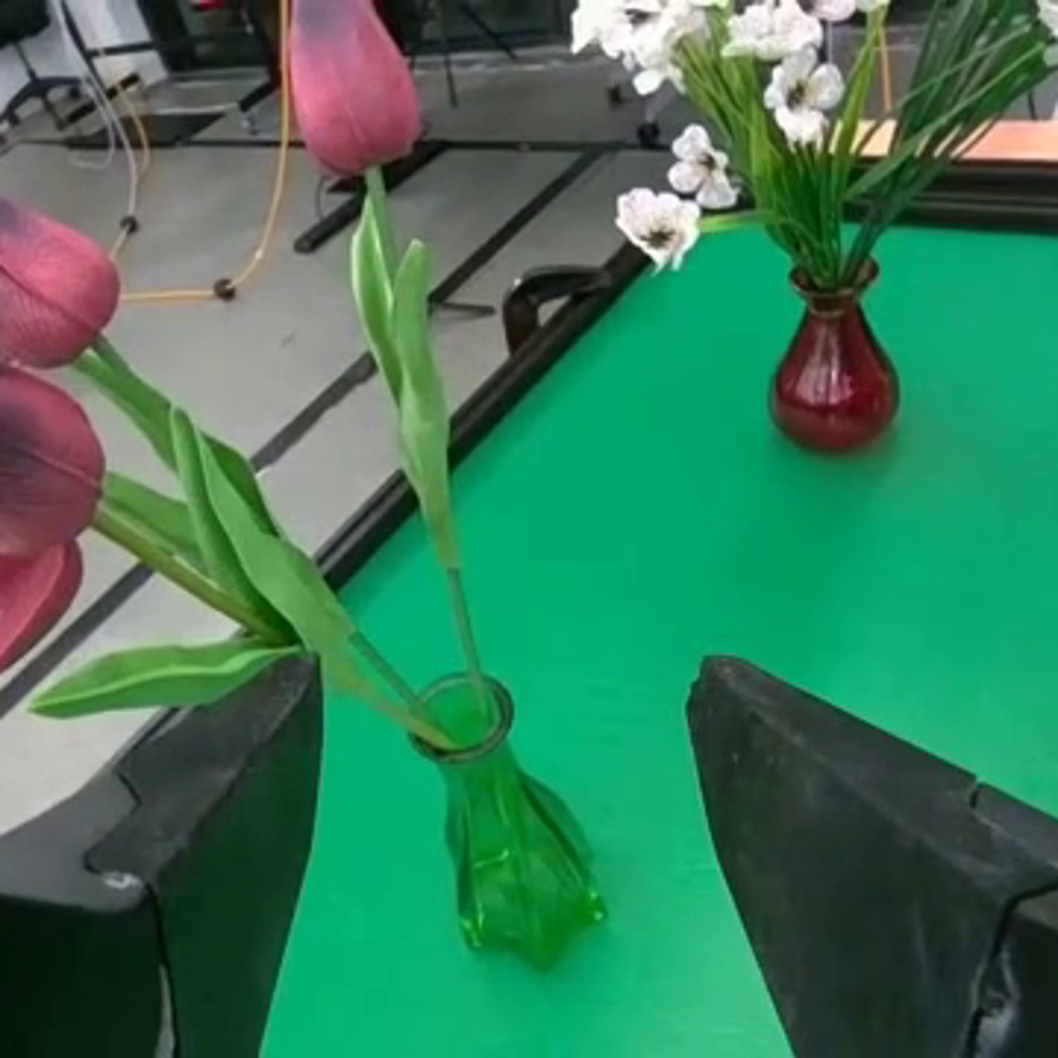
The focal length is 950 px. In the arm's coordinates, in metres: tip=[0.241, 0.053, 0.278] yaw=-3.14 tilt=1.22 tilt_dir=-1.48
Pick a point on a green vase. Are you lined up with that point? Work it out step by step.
Green vase: pixel (512, 853)
Where the gripper would land if lowered vertically: below the picture
Gap right in the picture ≈ -0.023 m
Gap up in the picture ≈ 0.115 m
Picture right, in the arm's axes = (cos(yaw), sin(yaw)) = (cos(-3.14), sin(-3.14)) = (-1.000, -0.002)
Picture up, in the arm's axes = (-sin(yaw), cos(yaw)) = (0.002, -1.000)
Move = gap right × picture right + gap up × picture up = -0.023 × (-1.000, -0.002) + 0.115 × (0.002, -1.000) = (0.023, -0.115) m
New position = tip + move = (0.241, 0.053) + (0.023, -0.115) = (0.264, -0.062) m
Distance to move = √(0.023² + (-0.115)²) = 0.117 m
Lined up (within 0.02 m)? 0.117 ≥ 0.02, so no
